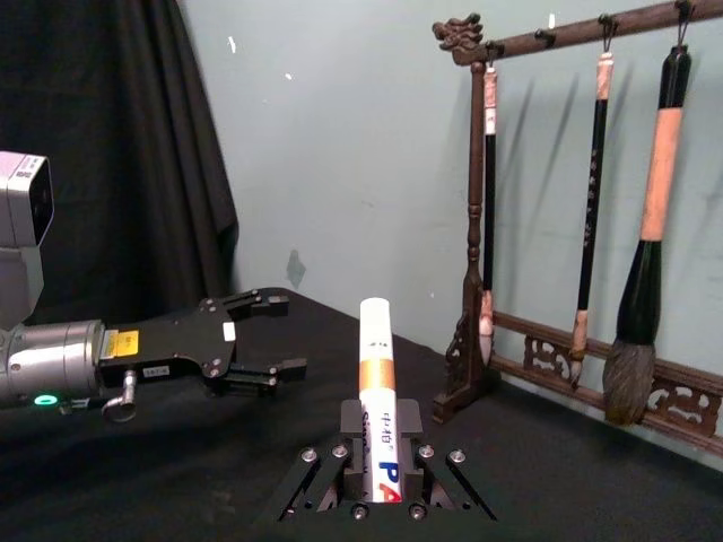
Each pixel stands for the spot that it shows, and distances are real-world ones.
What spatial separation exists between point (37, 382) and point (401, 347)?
1.321 feet

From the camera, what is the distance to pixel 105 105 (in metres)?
0.829

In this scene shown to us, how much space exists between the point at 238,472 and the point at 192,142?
71.6 cm

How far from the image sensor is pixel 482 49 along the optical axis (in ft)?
1.157

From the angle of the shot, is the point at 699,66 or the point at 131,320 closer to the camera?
the point at 699,66

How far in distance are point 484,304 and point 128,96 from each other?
2.606 feet

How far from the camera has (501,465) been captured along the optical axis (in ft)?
1.230

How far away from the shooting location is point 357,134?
606mm

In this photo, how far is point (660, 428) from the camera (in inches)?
12.77

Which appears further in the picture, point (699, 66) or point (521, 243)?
point (521, 243)

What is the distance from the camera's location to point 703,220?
12.72 inches

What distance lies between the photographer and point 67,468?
1.322 feet

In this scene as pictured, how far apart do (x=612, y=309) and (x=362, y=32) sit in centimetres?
43.2

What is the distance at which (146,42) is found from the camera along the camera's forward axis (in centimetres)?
83.0

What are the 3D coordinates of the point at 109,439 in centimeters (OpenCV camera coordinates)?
(-24.8, 16.7, 43.7)

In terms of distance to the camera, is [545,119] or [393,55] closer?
[545,119]

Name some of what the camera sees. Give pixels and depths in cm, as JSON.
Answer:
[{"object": "marker", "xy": [375, 385], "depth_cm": 16.3}]

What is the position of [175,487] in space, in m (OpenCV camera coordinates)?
(-0.155, 0.183, 0.373)
